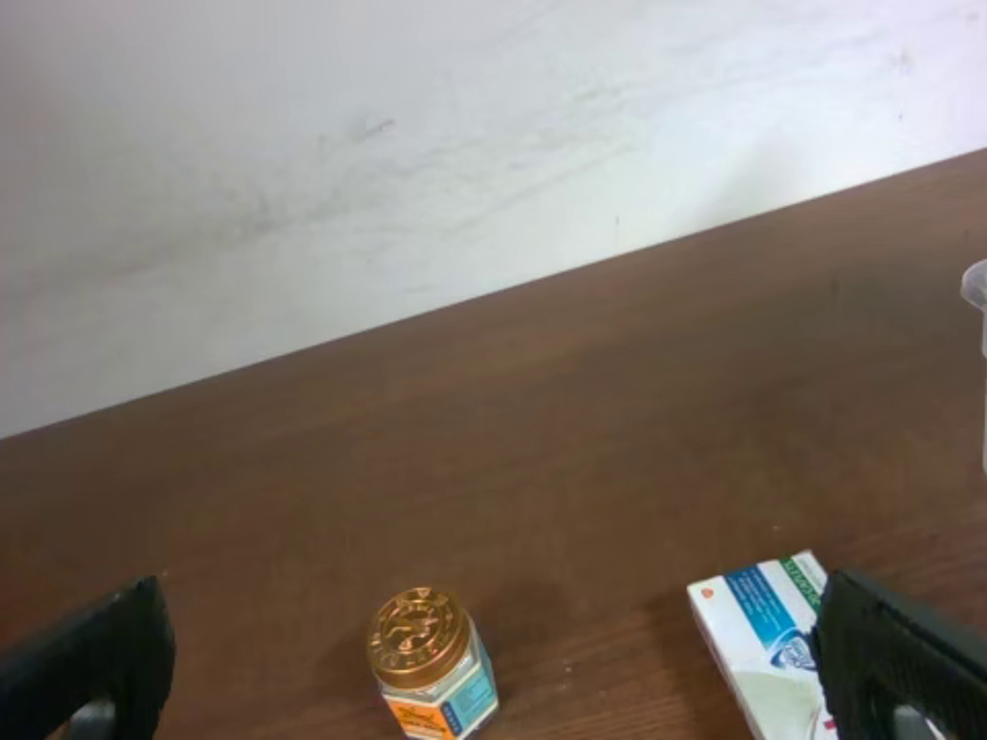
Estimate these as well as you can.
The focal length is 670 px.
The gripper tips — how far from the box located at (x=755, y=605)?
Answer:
7.3 inches in a straight line.
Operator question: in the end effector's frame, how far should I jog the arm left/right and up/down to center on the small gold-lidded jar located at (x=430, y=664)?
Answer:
Move 0.9 inches left and 4.9 inches down.
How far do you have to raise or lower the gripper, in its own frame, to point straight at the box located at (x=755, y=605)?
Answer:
Move 4.5 inches down.
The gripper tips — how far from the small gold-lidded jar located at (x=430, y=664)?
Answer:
6.2 inches in a straight line.
